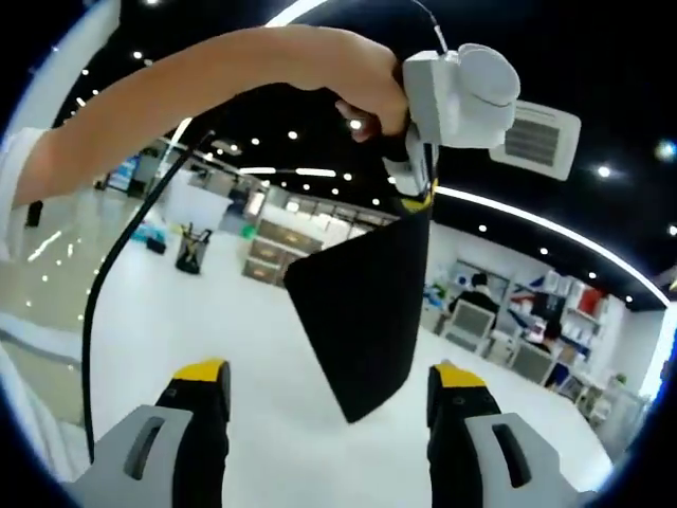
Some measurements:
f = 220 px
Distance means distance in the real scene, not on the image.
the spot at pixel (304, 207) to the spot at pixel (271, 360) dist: 4.638 metres
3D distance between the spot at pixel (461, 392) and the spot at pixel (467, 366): 0.580 metres
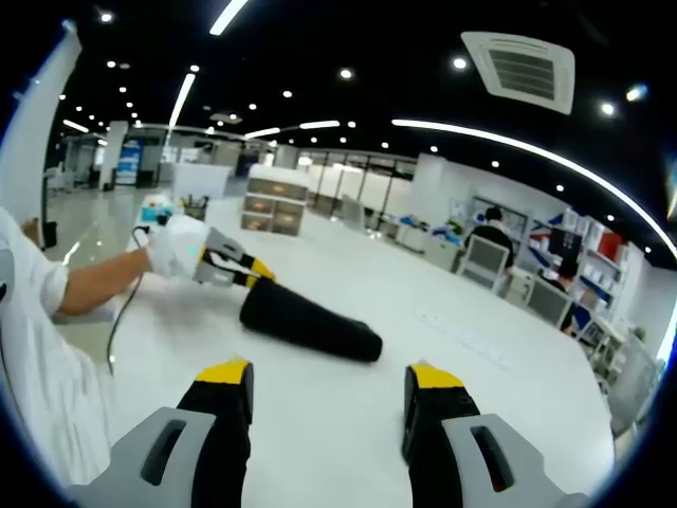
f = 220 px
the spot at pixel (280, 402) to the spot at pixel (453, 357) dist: 0.322 metres
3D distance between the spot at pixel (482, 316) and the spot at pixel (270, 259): 0.651 metres
